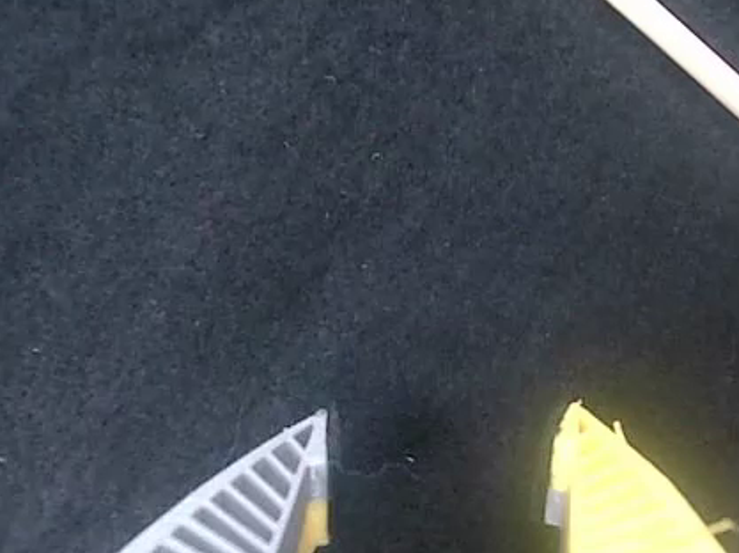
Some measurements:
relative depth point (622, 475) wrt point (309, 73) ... -4.4 cm.
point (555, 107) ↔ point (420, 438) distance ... 6.9 cm.
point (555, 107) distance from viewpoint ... 15.6 cm.
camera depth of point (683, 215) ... 15.5 cm.
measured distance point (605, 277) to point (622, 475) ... 5.2 cm.
